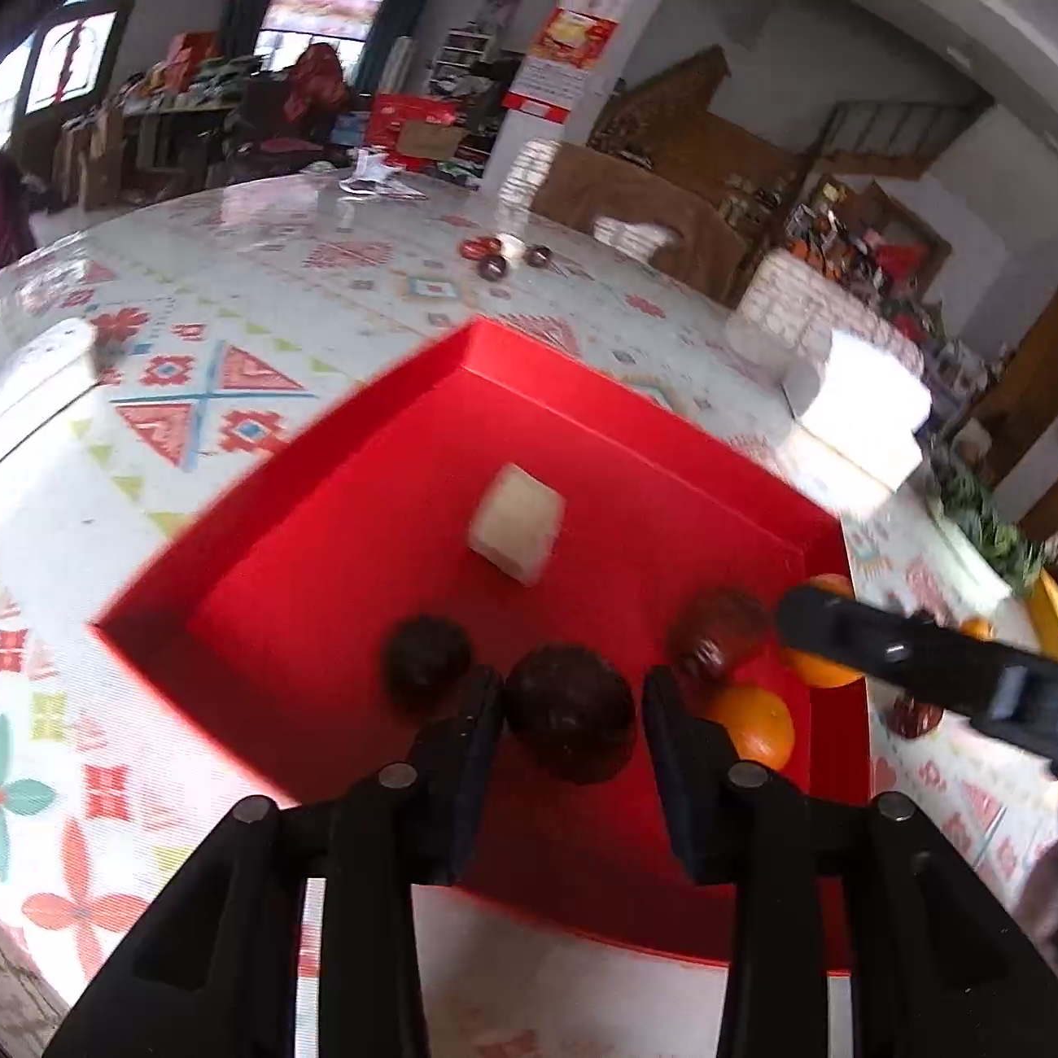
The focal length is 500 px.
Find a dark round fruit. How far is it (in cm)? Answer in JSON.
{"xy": [568, 706], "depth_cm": 10.9}
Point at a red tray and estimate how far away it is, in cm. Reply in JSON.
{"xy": [265, 611], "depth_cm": 13.6}
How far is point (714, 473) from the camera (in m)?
0.262
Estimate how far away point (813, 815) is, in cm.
7.1
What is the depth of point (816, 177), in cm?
220.9
